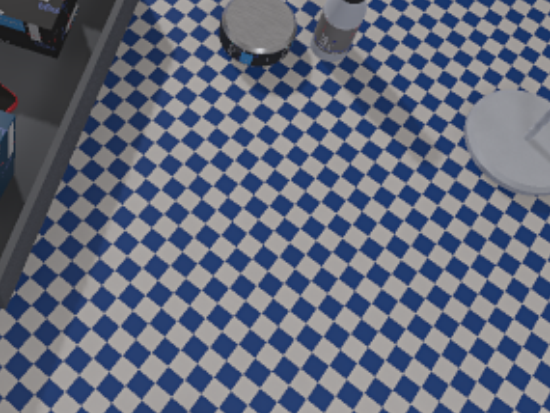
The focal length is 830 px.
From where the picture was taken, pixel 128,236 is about 81.9 cm away.
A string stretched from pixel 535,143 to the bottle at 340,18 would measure 24.9 cm.
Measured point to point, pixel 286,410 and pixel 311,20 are 44.3 cm apart.
